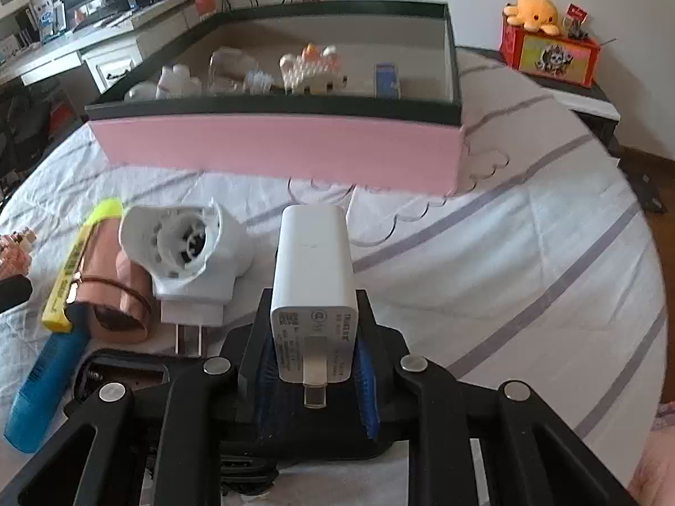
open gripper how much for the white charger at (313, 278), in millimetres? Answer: Around 22 millimetres
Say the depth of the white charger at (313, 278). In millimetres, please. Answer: Around 92 millimetres
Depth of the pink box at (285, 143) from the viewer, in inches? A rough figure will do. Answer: Around 8 inches
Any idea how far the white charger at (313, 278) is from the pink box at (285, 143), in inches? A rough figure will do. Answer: Around 5 inches
